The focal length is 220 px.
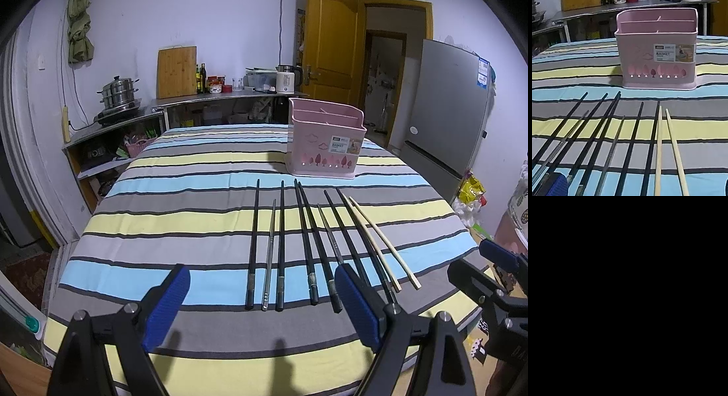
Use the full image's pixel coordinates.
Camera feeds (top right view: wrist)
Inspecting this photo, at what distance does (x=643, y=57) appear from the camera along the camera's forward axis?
392mm

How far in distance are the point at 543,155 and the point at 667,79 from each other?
0.254 metres

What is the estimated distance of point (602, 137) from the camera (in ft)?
1.020

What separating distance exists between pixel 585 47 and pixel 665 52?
40.9 cm

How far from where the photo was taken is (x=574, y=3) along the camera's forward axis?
163.1cm

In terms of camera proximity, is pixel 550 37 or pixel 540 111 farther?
pixel 550 37

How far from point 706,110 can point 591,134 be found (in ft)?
0.606

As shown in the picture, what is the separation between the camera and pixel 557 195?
0.096 meters

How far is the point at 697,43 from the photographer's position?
638 millimetres

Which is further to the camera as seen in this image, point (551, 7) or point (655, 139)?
point (551, 7)

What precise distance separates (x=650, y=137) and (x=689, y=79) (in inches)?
6.02

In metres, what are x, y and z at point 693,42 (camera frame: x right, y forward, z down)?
(0.107, 0.355, -0.097)

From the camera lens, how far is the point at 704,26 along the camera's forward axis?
5.159ft

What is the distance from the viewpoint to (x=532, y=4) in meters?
1.363

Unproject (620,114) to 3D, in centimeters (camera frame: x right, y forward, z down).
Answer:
(-1.6, 35.6, 2.7)

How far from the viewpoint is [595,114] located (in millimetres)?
365

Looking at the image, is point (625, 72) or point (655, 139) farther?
point (625, 72)
